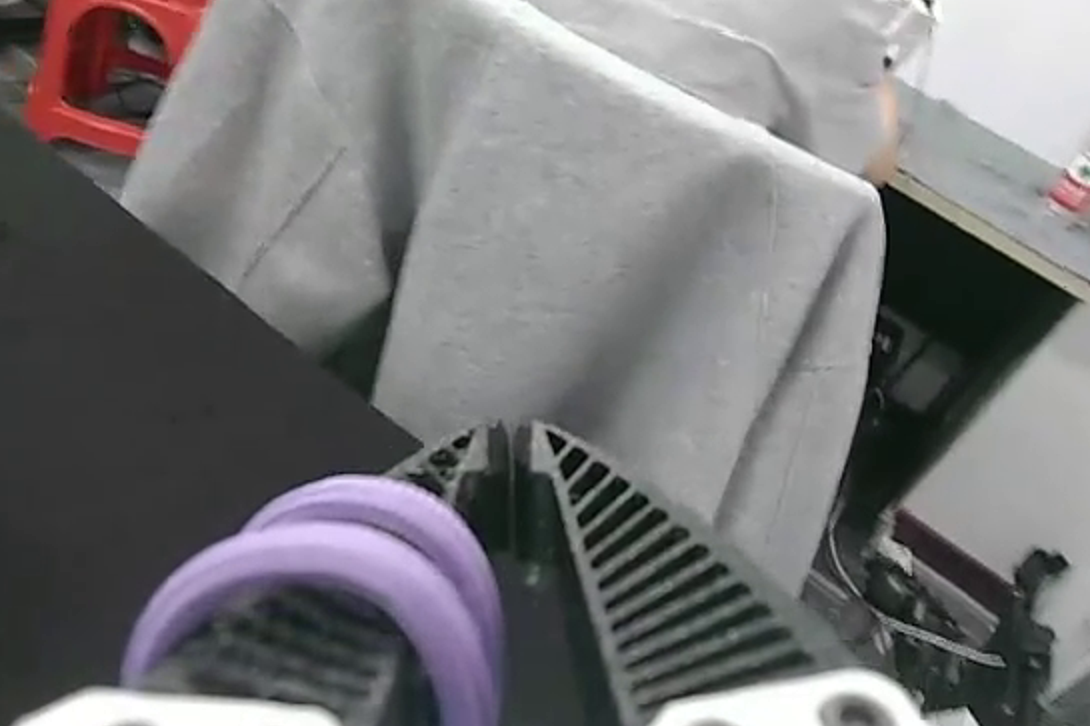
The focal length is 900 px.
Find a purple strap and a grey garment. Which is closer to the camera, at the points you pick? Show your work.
Purple strap: at (365, 563), depth ≈ 9.3 cm
Grey garment: at (609, 263), depth ≈ 59.8 cm
Depths: 9.3 < 59.8
Closer: purple strap
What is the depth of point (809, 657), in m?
0.089
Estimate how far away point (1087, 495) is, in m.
1.714
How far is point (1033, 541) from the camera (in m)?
1.784
